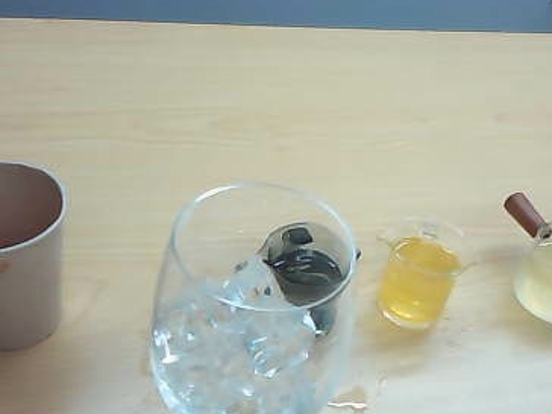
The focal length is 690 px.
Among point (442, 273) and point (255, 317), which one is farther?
point (442, 273)

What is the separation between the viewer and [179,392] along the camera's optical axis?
0.825ft

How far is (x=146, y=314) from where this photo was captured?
466 millimetres

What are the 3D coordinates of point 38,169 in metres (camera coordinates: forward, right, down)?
(0.419, -0.136, -0.021)

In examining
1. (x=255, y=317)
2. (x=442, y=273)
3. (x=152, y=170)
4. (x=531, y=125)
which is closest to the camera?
(x=255, y=317)

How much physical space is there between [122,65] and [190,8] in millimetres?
1230

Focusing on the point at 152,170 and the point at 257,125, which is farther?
the point at 257,125

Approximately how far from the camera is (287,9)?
196.8 cm

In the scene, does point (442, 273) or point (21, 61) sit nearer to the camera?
point (442, 273)

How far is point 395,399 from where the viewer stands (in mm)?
433

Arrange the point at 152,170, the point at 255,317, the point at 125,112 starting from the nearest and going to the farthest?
the point at 255,317 → the point at 152,170 → the point at 125,112

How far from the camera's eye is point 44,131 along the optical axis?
60.5 cm

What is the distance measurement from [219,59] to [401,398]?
0.430 metres

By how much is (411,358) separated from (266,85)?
0.353 m

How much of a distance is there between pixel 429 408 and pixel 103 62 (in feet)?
1.514

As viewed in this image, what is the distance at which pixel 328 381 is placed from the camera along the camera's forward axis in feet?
0.862

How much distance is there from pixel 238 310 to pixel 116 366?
0.215 m

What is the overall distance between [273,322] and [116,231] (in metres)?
0.296

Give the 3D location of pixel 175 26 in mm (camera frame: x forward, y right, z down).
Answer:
(777, -107, -194)

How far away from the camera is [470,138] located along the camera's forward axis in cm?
68.8

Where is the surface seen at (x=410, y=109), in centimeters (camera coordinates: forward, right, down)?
(71.3, 14.0, -10.1)

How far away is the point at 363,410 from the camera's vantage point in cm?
42.5

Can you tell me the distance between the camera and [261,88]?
0.704 meters
